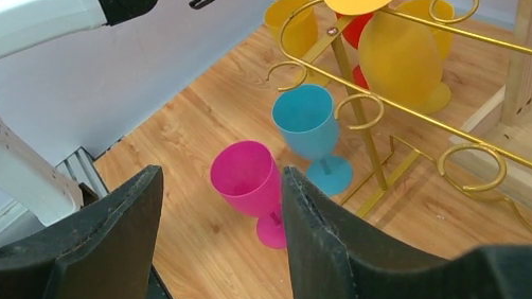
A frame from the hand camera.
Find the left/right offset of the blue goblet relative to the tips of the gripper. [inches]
right: 3.9 inches
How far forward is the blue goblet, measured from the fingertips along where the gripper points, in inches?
12.1 inches
